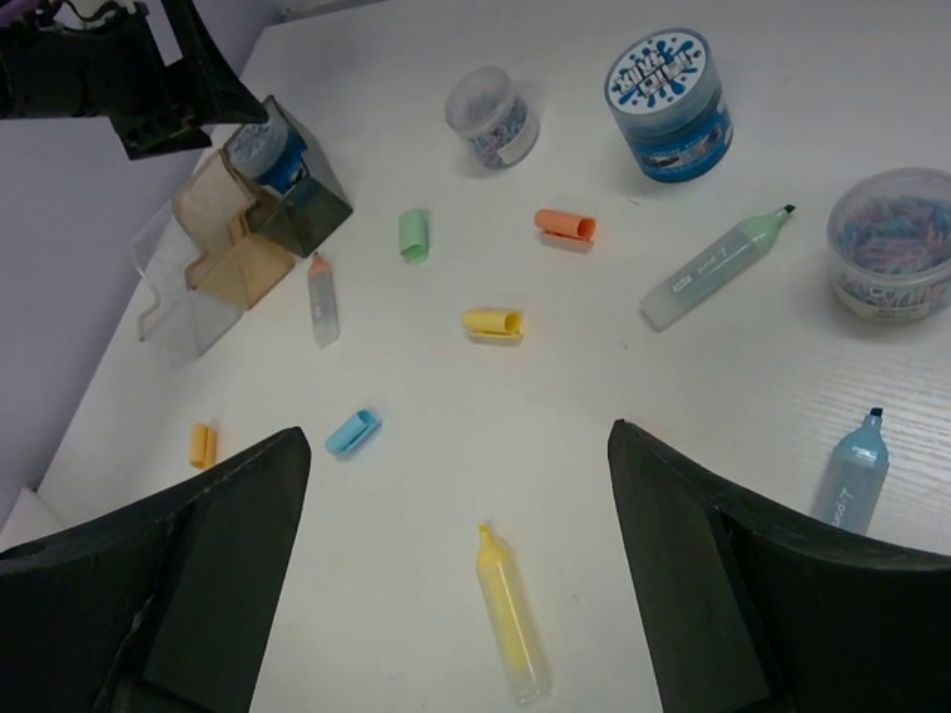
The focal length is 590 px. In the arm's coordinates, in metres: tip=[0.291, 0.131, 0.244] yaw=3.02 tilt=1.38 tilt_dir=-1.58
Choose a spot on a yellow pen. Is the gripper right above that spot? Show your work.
Yellow pen: pixel (511, 615)
Spot straight below the gripper: (679, 552)
Offset right in the image ≈ -0.103 m
Offset up in the image ≈ -0.027 m
Image right, in the arm's axes = (cos(yaw), sin(yaw)) = (cos(3.02), sin(3.02)) = (-0.993, 0.121)
Image up, in the arm's axes = (-sin(yaw), cos(yaw)) = (-0.121, -0.993)
Move = offset right × image right + offset up × image up = -0.103 × (-0.993, 0.121) + (-0.027) × (-0.121, -0.993) = (0.106, 0.014) m
New position = tip + move = (0.291, 0.131) + (0.106, 0.014) = (0.397, 0.145) m
Distance to move = √(0.106² + 0.014²) = 0.107 m
Lined up (within 0.02 m)? 0.107 ≥ 0.02, so no
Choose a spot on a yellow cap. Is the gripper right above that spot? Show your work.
Yellow cap: pixel (492, 321)
Spot straight below the gripper: (679, 552)
Offset right in the image ≈ -0.096 m
Offset up in the image ≈ 0.163 m
Image right, in the arm's axes = (cos(yaw), sin(yaw)) = (cos(3.02), sin(3.02)) = (-0.993, 0.121)
Image up, in the arm's axes = (-sin(yaw), cos(yaw)) = (-0.121, -0.993)
Move = offset right × image right + offset up × image up = -0.096 × (-0.993, 0.121) + 0.163 × (-0.121, -0.993) = (0.076, -0.173) m
New position = tip + move = (0.291, 0.131) + (0.076, -0.173) = (0.367, -0.042) m
Distance to move = √(0.076² + (-0.173)²) = 0.189 m
Lined up (within 0.02 m)? 0.189 ≥ 0.02, so no
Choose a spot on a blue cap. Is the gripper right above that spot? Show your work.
Blue cap: pixel (352, 432)
Spot straight below the gripper: (679, 552)
Offset right in the image ≈ -0.226 m
Offset up in the image ≈ 0.107 m
Image right, in the arm's axes = (cos(yaw), sin(yaw)) = (cos(3.02), sin(3.02)) = (-0.993, 0.121)
Image up, in the arm's axes = (-sin(yaw), cos(yaw)) = (-0.121, -0.993)
Move = offset right × image right + offset up × image up = -0.226 × (-0.993, 0.121) + 0.107 × (-0.121, -0.993) = (0.211, -0.134) m
New position = tip + move = (0.291, 0.131) + (0.211, -0.134) = (0.502, -0.003) m
Distance to move = √(0.211² + (-0.134)²) = 0.250 m
Lined up (within 0.02 m)? 0.250 ≥ 0.02, so no
